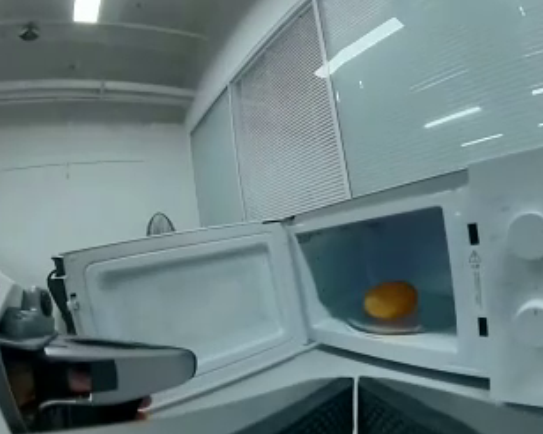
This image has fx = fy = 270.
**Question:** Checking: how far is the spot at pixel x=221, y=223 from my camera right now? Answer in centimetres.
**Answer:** approx. 253 cm

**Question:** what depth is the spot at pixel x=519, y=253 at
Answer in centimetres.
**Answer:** approx. 15 cm

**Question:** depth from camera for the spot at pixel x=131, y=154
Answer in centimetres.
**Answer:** approx. 289 cm

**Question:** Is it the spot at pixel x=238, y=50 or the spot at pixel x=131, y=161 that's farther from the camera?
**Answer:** the spot at pixel x=131, y=161

